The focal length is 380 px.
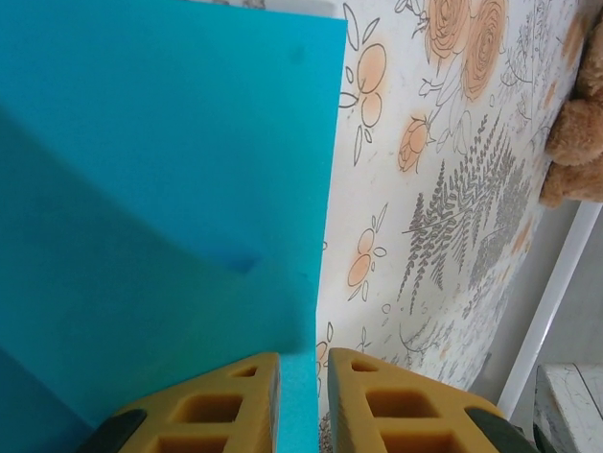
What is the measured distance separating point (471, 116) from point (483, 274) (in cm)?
19.4

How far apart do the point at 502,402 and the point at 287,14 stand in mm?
821

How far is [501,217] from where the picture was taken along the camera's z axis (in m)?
0.289

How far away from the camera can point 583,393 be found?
0.102 m

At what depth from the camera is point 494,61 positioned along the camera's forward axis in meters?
0.158

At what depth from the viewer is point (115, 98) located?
0.050 metres

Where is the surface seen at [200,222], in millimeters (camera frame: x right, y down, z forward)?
(-18, -1, 65)

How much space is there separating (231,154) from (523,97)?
8.53 inches

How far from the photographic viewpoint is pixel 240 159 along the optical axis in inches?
2.65

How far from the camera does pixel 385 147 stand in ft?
0.359

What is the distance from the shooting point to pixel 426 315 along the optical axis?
21.1 centimetres

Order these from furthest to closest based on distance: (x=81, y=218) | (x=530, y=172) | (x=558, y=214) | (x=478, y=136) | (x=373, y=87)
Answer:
(x=558, y=214) > (x=530, y=172) > (x=478, y=136) > (x=373, y=87) > (x=81, y=218)

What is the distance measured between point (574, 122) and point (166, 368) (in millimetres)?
378

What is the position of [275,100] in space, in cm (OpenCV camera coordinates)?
(-0.5, -2.3, 6.9)

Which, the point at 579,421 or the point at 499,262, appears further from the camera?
the point at 499,262

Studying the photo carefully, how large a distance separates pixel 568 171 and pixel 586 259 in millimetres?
291

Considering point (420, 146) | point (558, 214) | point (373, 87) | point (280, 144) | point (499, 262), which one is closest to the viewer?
point (280, 144)

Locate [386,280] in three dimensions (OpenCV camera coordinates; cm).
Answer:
(3.3, 2.1, 14.5)

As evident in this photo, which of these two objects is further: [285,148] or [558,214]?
[558,214]

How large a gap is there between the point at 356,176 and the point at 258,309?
4.4 cm

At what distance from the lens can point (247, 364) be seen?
0.270 ft

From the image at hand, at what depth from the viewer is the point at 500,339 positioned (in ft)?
2.258

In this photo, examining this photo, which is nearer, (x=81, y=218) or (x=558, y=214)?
(x=81, y=218)
